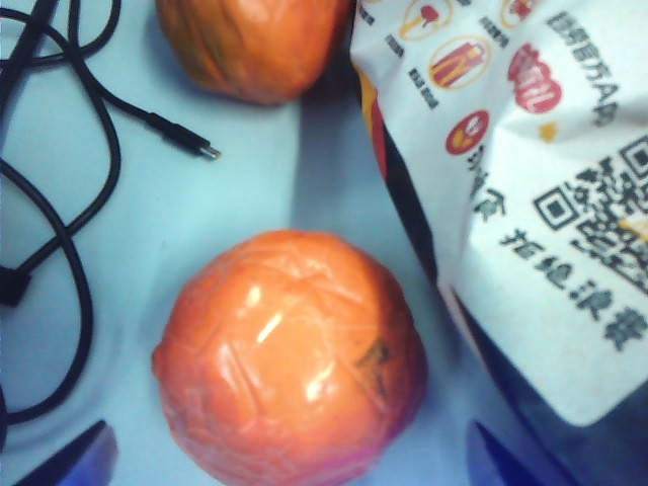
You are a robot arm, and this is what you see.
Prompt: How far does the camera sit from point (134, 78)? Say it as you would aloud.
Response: twenty-one centimetres

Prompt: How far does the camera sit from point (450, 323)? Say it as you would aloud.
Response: nineteen centimetres

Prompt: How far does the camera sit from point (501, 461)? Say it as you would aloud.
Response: eight centimetres

